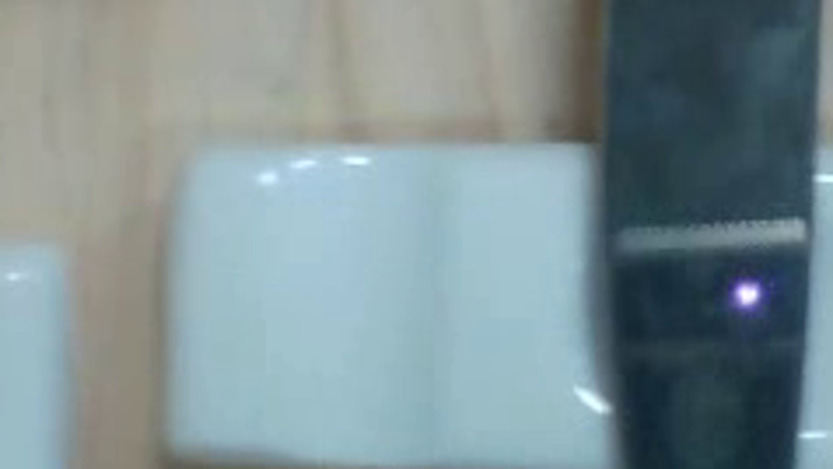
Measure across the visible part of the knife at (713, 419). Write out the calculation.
Physical size ≈ 1.8 cm
Endpoints: (614, 416), (799, 423)
Size in the image = √((799 − 614)² + (423 − 416)²) = 185 px
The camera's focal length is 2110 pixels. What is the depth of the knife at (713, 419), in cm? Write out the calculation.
Distance from the camera = focal length × physical size ÷ size in the image = 2110 × 1.8 ÷ 185 = 20.5 cm
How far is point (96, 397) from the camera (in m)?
0.228
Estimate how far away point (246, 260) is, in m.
0.221
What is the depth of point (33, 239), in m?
0.228
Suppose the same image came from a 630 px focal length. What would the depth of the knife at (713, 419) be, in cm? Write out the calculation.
Distance from the camera = focal length × physical size ÷ size in the image = 630 × 1.8 ÷ 185 = 6.1 cm
